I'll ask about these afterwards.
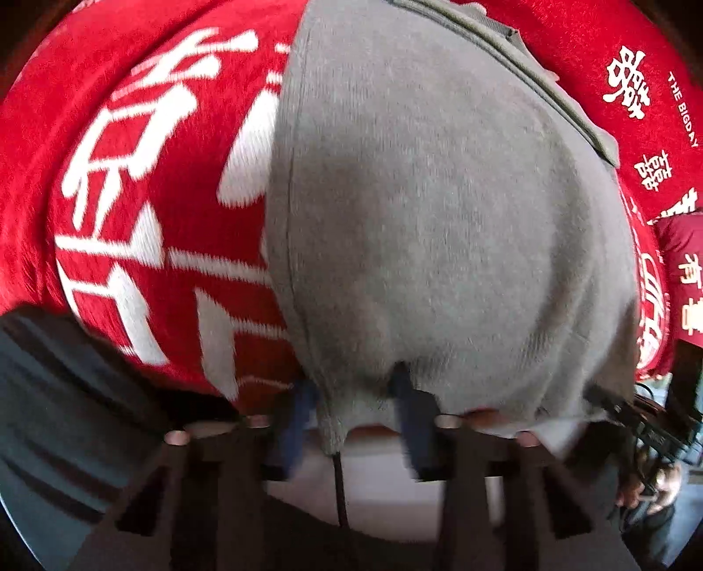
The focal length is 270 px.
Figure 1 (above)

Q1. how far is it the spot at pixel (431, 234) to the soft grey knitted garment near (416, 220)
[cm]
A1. 0.9 cm

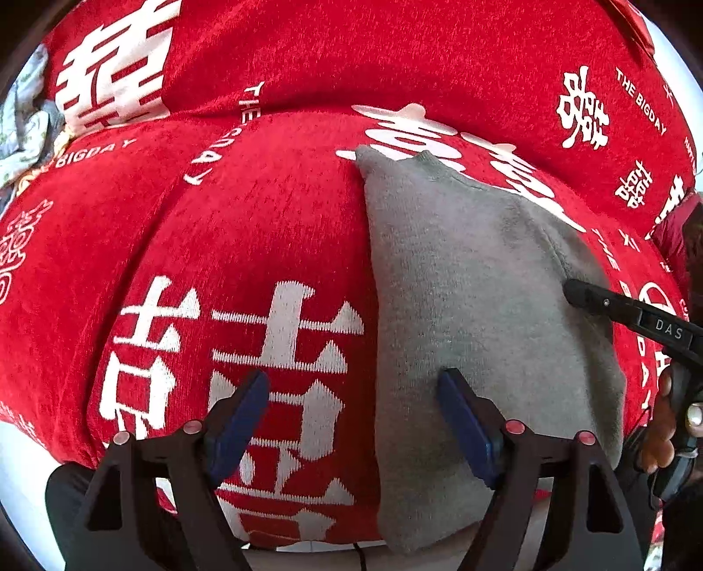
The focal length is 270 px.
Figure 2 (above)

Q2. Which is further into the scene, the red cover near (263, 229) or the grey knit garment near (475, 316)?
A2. the red cover

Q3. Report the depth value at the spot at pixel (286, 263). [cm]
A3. 18.1 cm

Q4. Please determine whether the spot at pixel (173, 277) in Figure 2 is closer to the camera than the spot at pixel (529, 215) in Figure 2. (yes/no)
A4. yes

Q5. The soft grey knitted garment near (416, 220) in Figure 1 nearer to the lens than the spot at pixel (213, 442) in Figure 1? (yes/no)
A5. no

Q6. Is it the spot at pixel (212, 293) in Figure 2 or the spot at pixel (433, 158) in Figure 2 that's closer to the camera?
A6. the spot at pixel (212, 293) in Figure 2

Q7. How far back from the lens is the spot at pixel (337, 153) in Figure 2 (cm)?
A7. 26.8 cm

